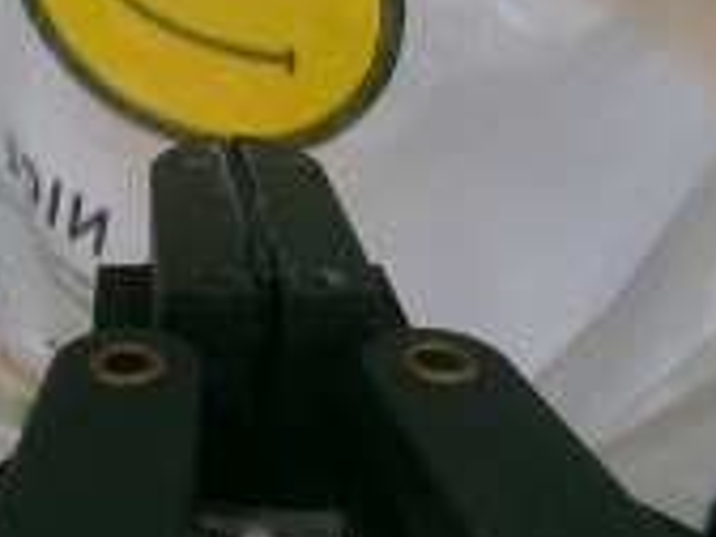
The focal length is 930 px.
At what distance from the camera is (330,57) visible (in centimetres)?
23.9

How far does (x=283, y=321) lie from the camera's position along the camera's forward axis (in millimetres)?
81

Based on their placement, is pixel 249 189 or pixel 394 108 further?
pixel 394 108

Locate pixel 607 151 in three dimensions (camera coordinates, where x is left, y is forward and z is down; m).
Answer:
(-0.057, 0.232, -0.028)

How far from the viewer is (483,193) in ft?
0.80

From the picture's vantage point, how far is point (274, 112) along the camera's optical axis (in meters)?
0.25

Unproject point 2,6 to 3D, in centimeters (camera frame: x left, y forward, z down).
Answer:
(10.8, 26.3, -8.0)

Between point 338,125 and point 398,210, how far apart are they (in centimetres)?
2.7

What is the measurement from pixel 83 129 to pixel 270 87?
6.3cm

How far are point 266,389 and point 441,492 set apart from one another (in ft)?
0.08

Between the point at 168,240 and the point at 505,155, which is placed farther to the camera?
the point at 505,155

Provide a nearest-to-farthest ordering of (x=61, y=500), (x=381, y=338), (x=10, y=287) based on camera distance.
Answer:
(x=61, y=500)
(x=381, y=338)
(x=10, y=287)

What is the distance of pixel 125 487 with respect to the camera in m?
0.06

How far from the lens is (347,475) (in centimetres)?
8.1

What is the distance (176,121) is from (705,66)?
132 mm

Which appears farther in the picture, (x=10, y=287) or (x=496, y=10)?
(x=10, y=287)

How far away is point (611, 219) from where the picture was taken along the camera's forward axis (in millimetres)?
238

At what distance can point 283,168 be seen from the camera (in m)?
0.11

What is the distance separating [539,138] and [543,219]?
2.1 centimetres

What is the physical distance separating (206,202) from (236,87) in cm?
15.8

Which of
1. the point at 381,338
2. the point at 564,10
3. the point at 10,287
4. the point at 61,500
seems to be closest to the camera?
the point at 61,500

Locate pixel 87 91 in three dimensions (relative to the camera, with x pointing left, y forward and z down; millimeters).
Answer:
(80, 263, -52)

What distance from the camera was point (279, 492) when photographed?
8.3 cm
